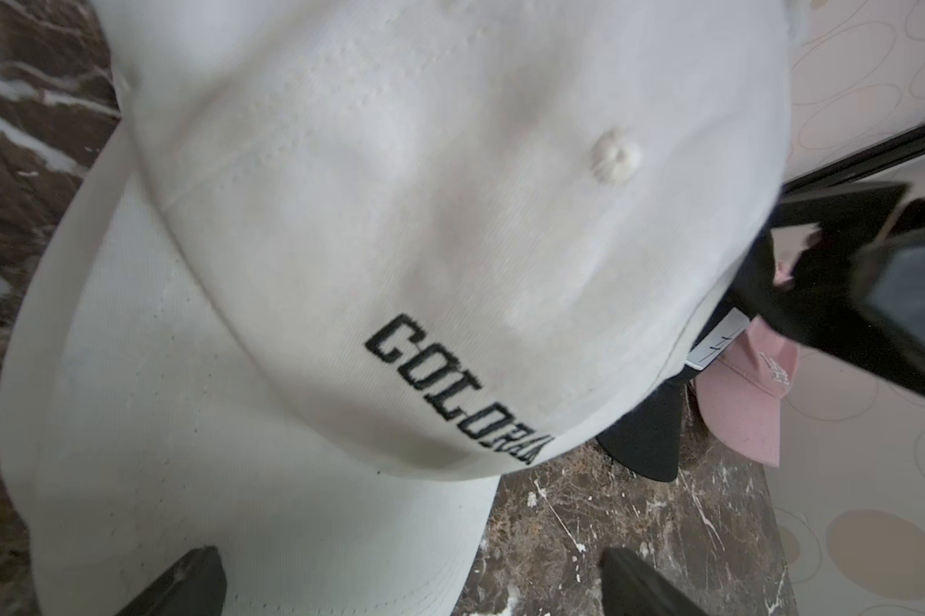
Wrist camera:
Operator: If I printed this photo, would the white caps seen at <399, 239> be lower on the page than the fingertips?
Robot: No.
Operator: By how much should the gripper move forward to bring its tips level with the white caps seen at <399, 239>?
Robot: Ignoring sideways offset, the white caps seen at <399, 239> are ahead of the fingertips along the approach axis by 0.019 m.
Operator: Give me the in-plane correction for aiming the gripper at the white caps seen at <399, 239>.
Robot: To line the gripper up with the white caps seen at <399, 239>, it should move 0.002 m to the left and 0.070 m up.
